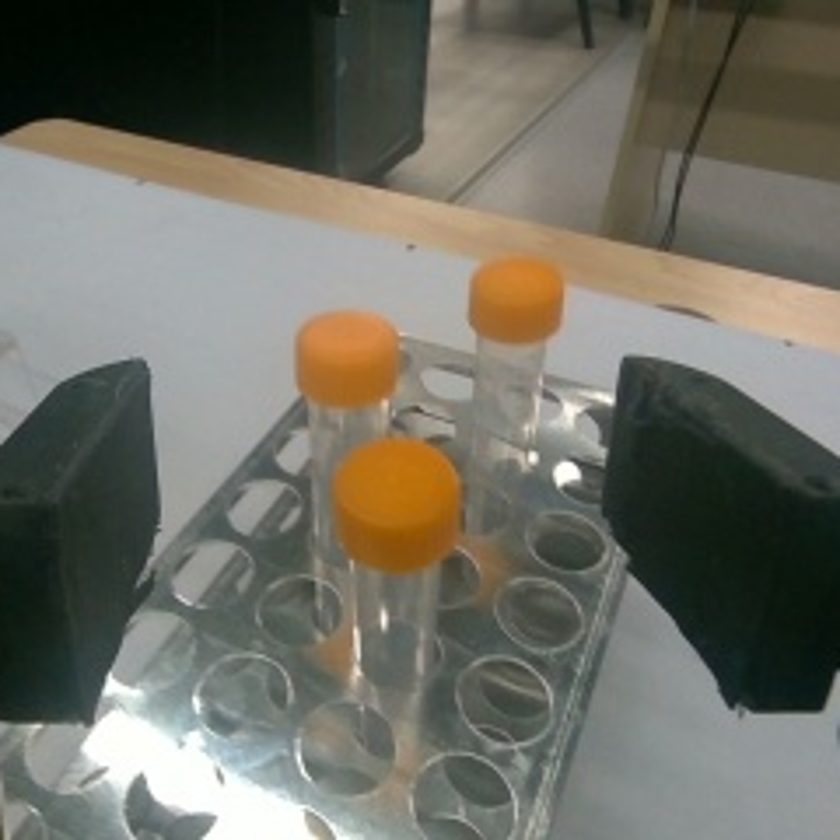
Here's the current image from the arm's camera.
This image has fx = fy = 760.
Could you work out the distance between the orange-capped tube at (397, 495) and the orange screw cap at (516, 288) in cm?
7.0

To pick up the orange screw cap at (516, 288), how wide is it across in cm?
2.0

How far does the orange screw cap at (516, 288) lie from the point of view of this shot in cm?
16.8

